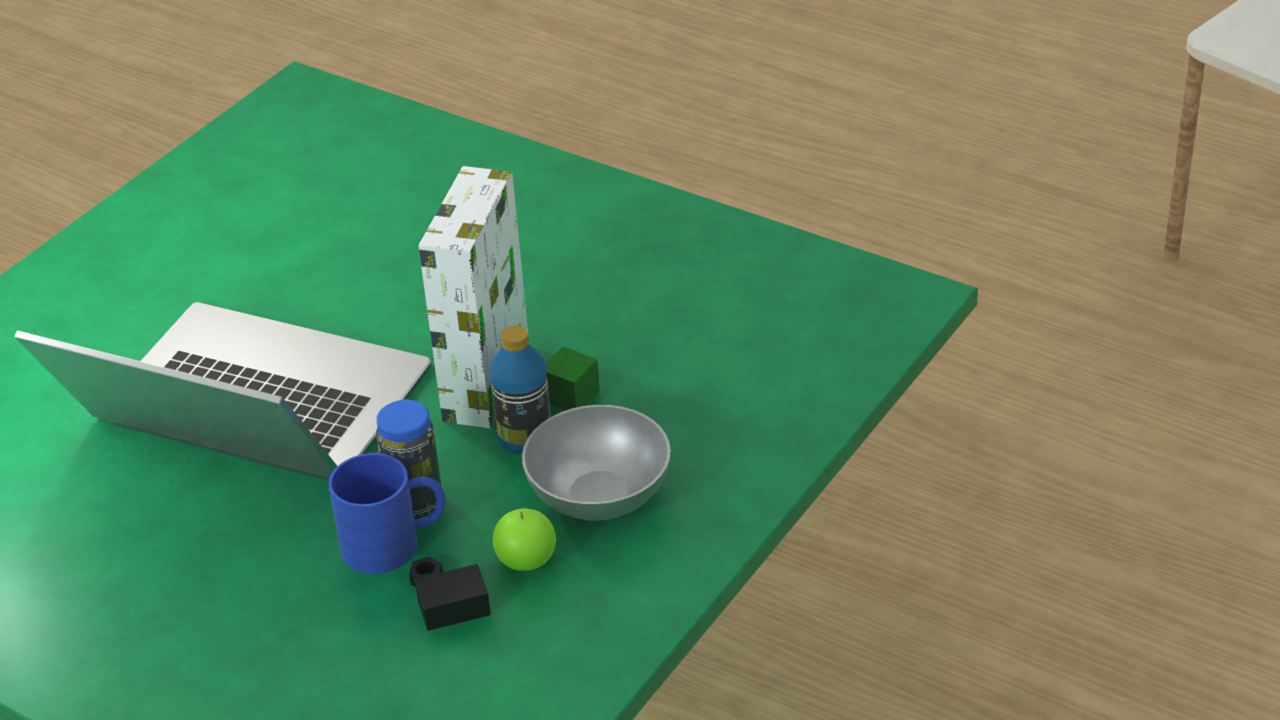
**Question:** Could you work out the distance between the jar at x=411, y=447 and the box at x=452, y=597, in meters?
**Answer:** 0.18m

**Question:** Give me the direct distance from the cube at x=572, y=379 to pixel x=429, y=473. I need it in meters.
**Answer:** 0.23m

**Question:** Of the two, the cube at x=572, y=379 and pixel x=601, y=98, which one is farther back?
**Answer:** pixel x=601, y=98

**Question:** Tell me the distance from the camera to the jar at x=411, y=447. I need it in meters.
**Answer:** 2.38m

**Question:** What is the depth value of the laptop at x=235, y=416, in meters?
**Answer:** 2.41m

